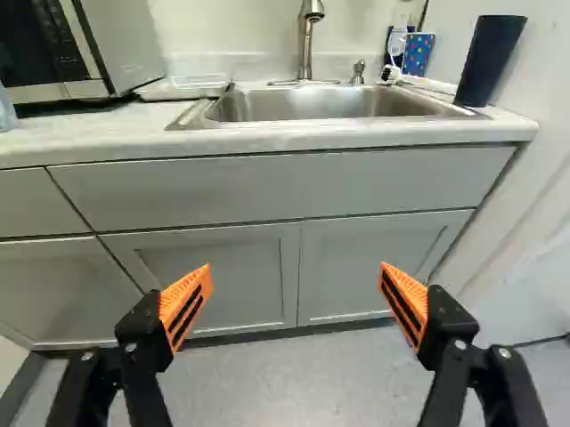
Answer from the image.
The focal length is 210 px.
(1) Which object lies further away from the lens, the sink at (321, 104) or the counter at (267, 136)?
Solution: The sink.
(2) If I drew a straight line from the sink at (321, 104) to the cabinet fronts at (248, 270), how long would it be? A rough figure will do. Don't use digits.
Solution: Sixty-two centimetres.
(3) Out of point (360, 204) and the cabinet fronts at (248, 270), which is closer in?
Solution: Point (360, 204).
